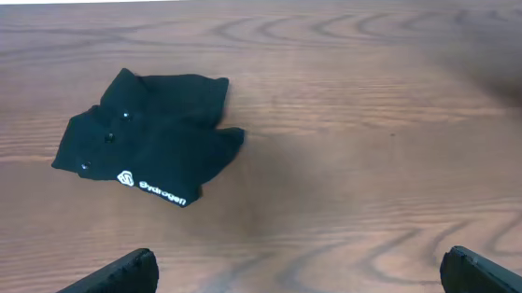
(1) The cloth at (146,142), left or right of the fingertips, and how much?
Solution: 21.0 centimetres left
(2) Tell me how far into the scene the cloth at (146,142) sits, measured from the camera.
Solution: ~40.9 centimetres
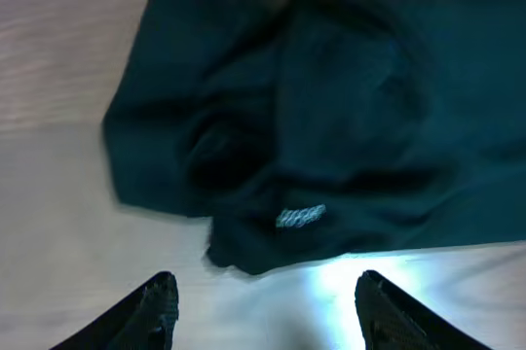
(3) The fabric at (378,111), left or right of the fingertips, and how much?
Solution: 8.2 centimetres right
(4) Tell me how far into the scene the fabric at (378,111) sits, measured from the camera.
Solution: ~23.1 centimetres
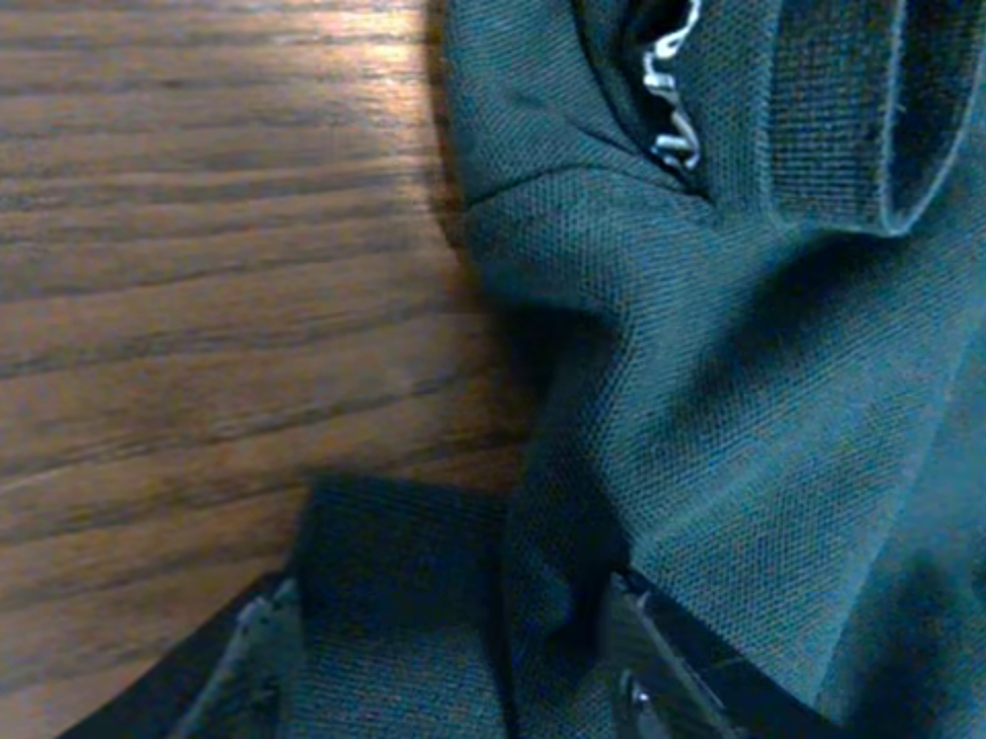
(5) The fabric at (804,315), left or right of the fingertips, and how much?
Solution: 5.6 centimetres right
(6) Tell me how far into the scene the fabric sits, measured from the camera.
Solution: ~10.3 centimetres
